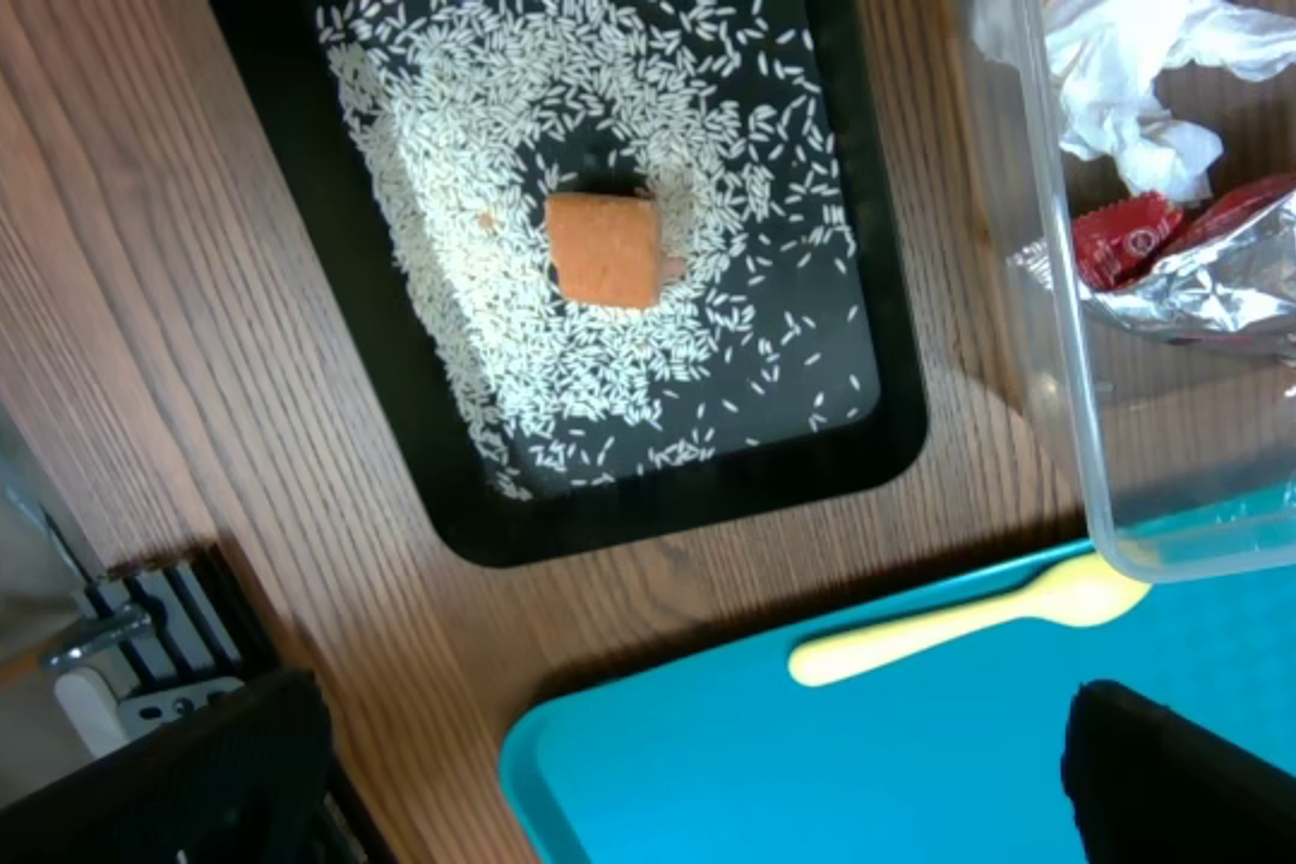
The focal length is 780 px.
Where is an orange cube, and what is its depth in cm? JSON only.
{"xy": [603, 226], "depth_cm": 26.4}
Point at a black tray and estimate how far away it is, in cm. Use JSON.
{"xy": [500, 531], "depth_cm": 31.5}
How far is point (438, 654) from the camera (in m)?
0.364
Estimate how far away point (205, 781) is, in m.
0.072
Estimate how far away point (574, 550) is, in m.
0.299
